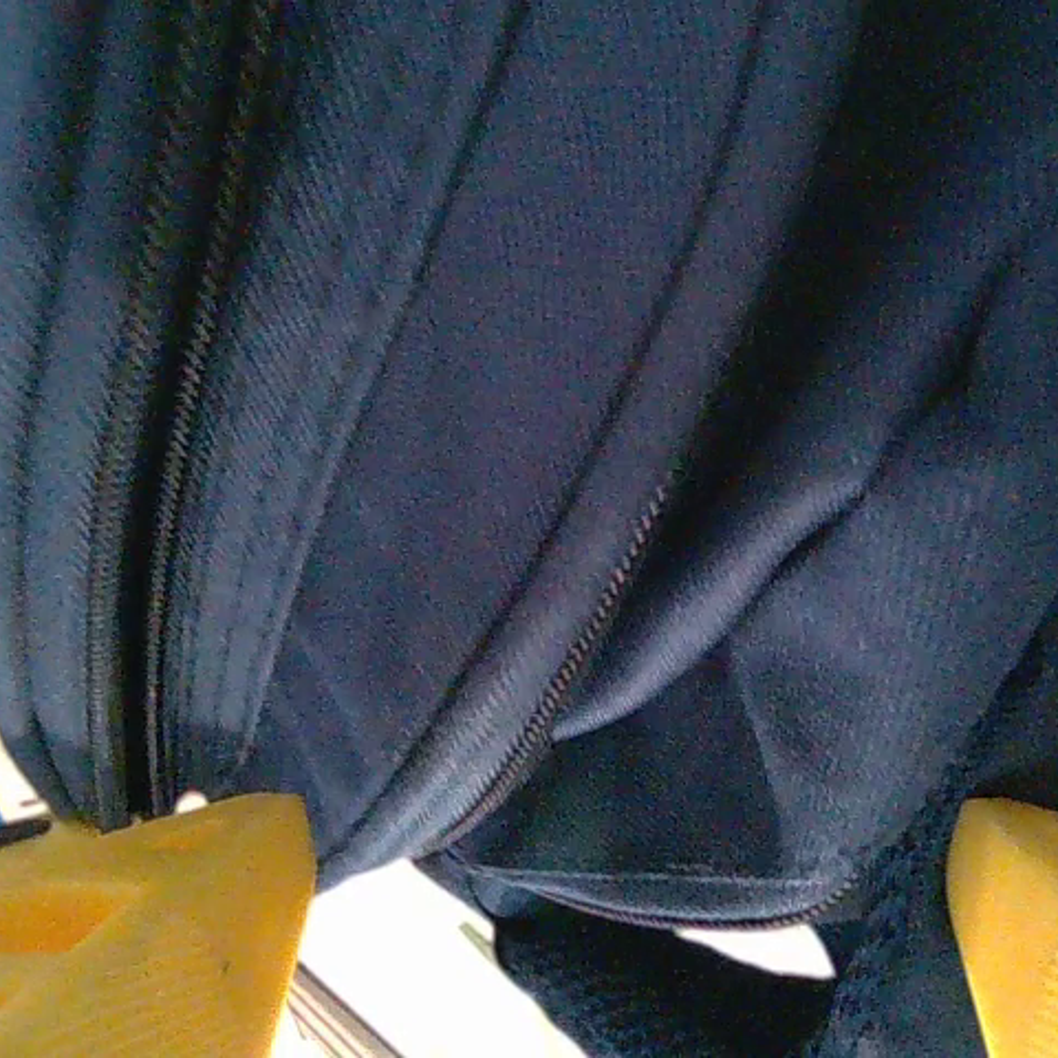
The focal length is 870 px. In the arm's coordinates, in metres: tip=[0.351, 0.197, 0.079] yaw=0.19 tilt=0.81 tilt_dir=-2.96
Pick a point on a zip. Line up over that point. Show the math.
Zip: at (117, 616)
Spot straight below the gripper: (673, 808)
Offset right in the image ≈ -0.042 m
Offset up in the image ≈ 0.023 m
Image right, in the arm's axes = (cos(yaw), sin(yaw)) = (cos(0.19), sin(0.19)) = (0.982, 0.189)
Image up, in the arm's axes = (-sin(yaw), cos(yaw)) = (-0.189, 0.982)
Move = offset right × image right + offset up × image up = -0.042 × (0.982, 0.189) + 0.023 × (-0.189, 0.982) = (-0.046, 0.015) m
Goal = tip + move = (0.351, 0.197) + (-0.046, 0.015) = (0.305, 0.212) m
Length of the move = √((-0.046)² + 0.015²) = 0.048 m
Already lined up (within 0.02 m)? 0.048 ≥ 0.02, so no
